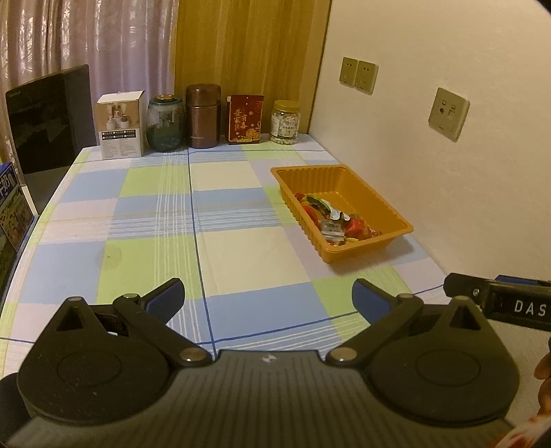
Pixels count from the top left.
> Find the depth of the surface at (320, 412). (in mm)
41 mm.
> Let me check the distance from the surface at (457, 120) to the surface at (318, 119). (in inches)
23 in.
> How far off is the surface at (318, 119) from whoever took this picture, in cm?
89 cm.
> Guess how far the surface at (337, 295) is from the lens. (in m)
0.39 m.
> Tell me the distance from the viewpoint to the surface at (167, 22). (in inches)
44 in.
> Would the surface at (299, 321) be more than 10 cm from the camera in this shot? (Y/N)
Y.
